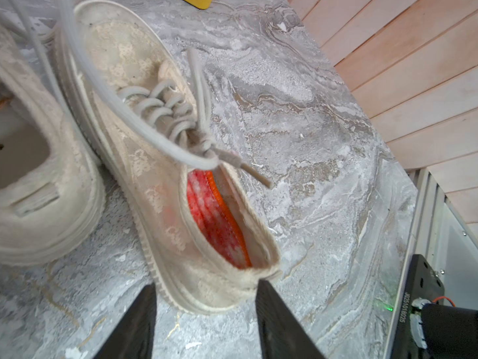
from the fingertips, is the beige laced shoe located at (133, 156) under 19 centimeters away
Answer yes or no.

Yes

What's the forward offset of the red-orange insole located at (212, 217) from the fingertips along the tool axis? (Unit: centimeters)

5.4 centimeters more.

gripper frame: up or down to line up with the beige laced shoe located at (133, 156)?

Shift up.

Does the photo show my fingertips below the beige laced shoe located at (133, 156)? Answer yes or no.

Yes.

